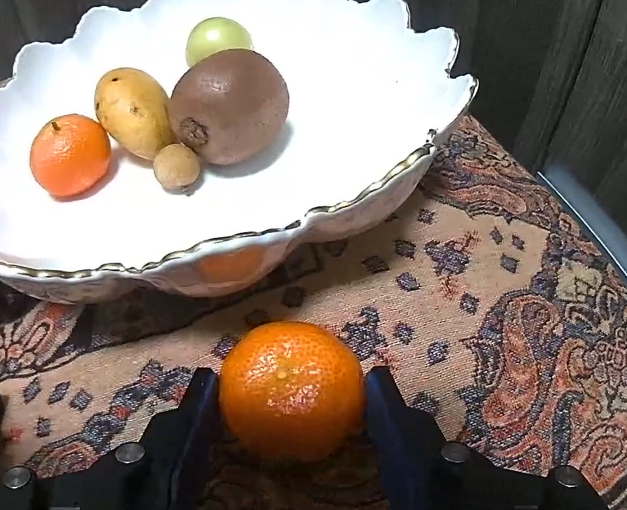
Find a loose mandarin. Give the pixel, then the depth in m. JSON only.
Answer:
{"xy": [292, 389], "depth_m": 0.104}

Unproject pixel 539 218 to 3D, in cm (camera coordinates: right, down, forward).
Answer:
(12.3, -2.1, 19.1)

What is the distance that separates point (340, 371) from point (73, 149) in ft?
0.552

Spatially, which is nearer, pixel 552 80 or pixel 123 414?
pixel 123 414

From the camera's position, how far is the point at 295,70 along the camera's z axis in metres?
0.260

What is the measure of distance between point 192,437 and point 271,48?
0.879 feet

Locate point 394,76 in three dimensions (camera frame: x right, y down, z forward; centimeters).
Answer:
(5.0, -10.8, 22.1)

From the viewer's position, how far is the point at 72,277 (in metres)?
0.095

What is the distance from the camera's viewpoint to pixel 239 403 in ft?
0.345

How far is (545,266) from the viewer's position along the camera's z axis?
0.171m

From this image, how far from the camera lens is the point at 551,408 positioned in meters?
0.129

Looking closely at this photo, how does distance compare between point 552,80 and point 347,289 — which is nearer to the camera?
point 347,289

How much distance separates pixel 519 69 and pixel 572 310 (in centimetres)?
24.5

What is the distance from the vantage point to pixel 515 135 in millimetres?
332

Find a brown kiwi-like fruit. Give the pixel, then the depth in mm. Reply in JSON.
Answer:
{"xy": [231, 116], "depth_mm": 170}

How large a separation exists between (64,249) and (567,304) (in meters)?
0.238

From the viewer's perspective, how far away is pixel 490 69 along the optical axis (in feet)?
1.069

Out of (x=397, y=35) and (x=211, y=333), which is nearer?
(x=211, y=333)

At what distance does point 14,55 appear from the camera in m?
0.357
